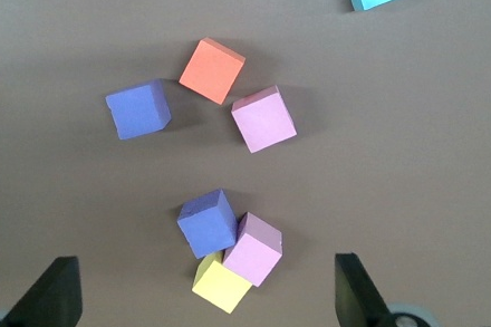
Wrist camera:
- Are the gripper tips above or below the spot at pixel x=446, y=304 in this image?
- The gripper tips appear above the spot at pixel x=446, y=304 in the image.
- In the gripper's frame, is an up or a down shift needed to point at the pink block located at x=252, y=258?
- Move the gripper down.
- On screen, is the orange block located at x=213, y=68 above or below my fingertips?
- The orange block located at x=213, y=68 appears above the fingertips in the image.
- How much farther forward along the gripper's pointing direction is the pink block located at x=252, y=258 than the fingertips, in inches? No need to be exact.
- The pink block located at x=252, y=258: 15 in.
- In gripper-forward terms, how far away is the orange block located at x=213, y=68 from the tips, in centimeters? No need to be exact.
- 37 cm.
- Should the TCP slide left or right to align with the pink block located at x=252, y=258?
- Right for the pink block located at x=252, y=258.
